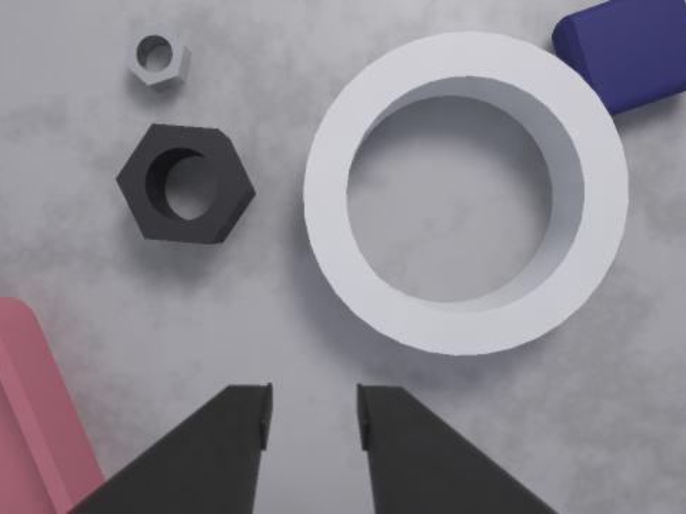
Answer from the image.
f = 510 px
The plug located at (636, 50) has a depth from the camera of 17.6 cm.
The nut located at (156, 170) has a depth from the camera of 17.6 cm.
The surface at (495, 179) has a depth from the camera of 19.1 cm.
The surface at (147, 363) has a depth from the camera of 19.2 cm.
The surface at (89, 156) has a depth from the camera of 18.8 cm.
